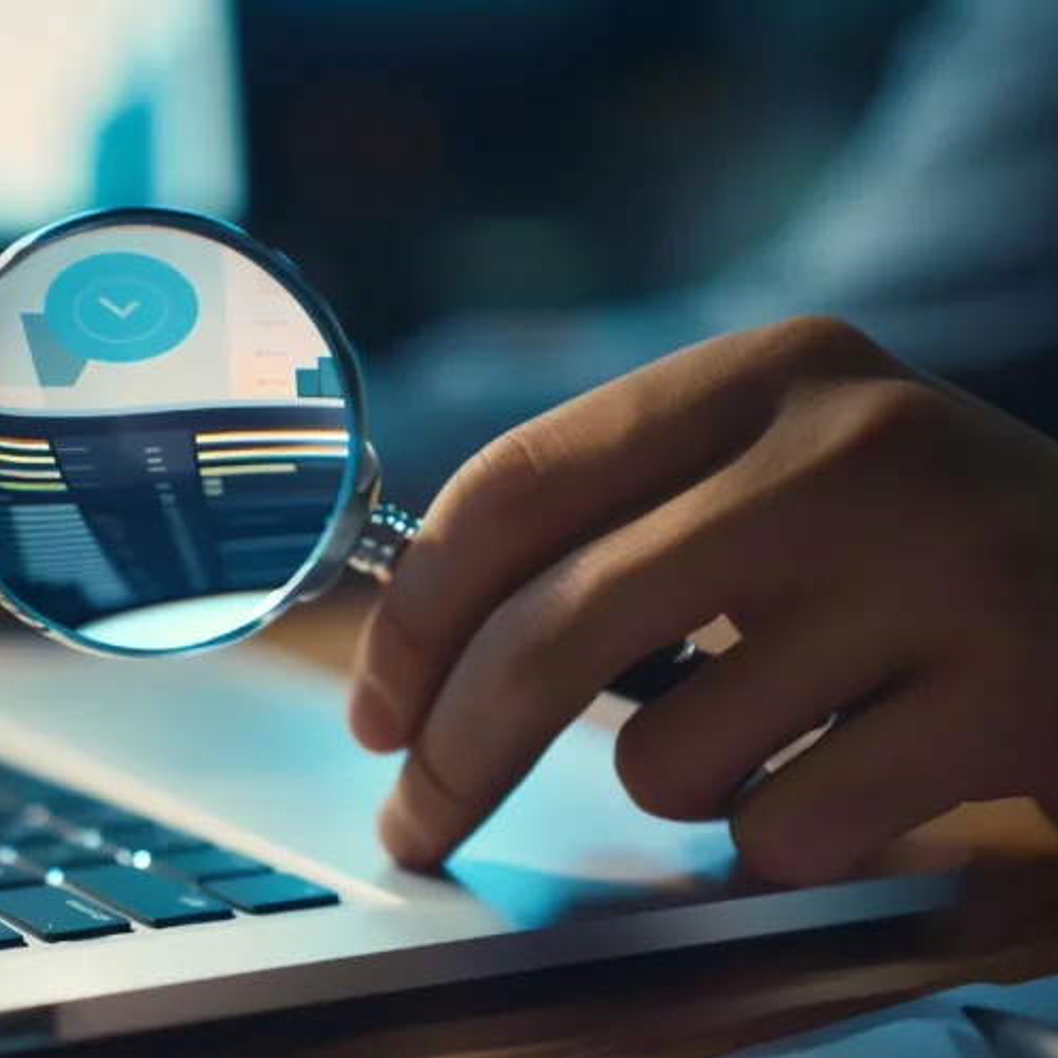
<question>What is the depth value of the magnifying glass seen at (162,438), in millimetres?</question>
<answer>That's 385 millimetres.</answer>
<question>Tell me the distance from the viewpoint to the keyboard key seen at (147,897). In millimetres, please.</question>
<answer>Its depth is about 375 millimetres.</answer>
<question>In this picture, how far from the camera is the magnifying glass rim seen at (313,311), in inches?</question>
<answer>Approximately 15.1 inches.</answer>
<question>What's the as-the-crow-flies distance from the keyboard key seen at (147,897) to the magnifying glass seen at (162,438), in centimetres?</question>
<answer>I get 7.0 centimetres.</answer>
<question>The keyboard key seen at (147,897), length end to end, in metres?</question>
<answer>It's 0.025 metres long.</answer>
